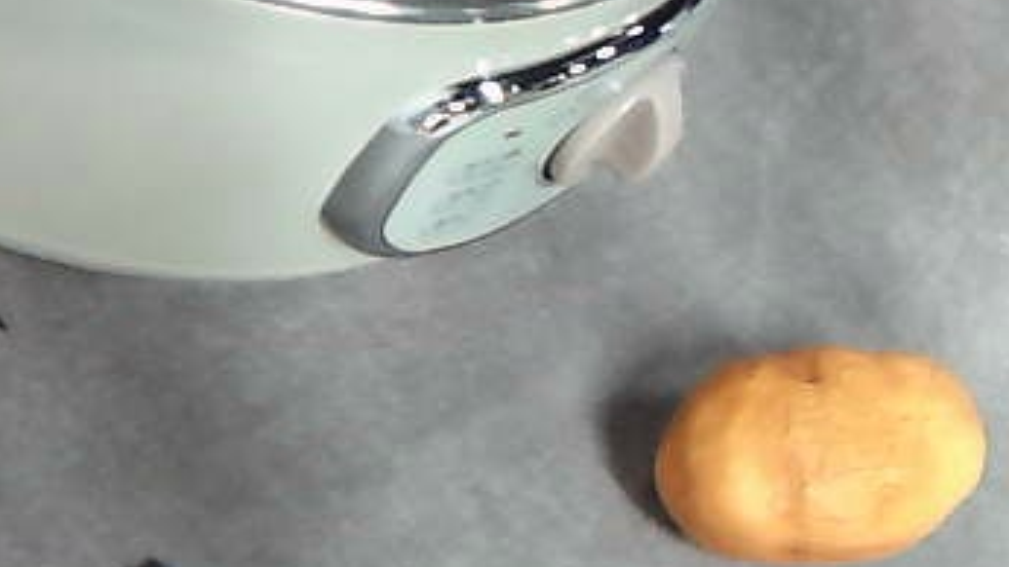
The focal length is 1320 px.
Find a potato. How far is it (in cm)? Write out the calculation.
Pixel: (823, 457)
Edges: (820, 346), (820, 562)
Size in pixels = 562 - 346 = 216 px
Actual size ≈ 6.0 cm
Distance = focal length · actual size / size in pixels = 1320 · 6.0 / 216 = 36.7 cm
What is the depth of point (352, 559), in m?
0.324
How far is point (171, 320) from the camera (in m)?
0.323
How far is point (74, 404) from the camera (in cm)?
30.6
